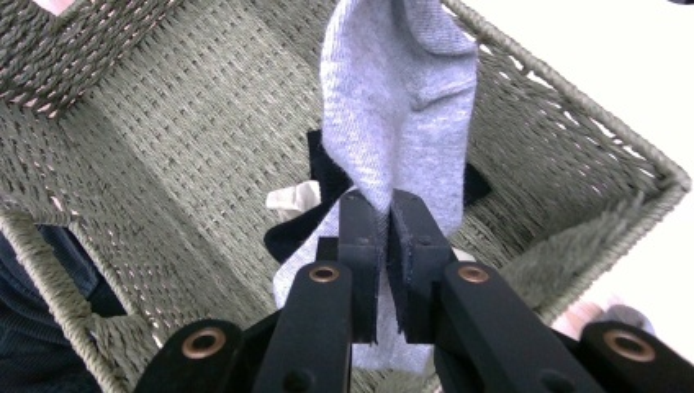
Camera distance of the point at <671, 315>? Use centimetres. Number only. 24.2
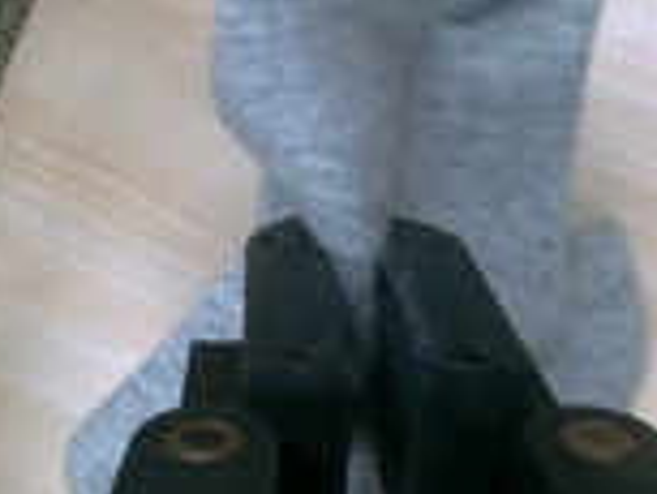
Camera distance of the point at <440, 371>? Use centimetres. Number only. 7.8
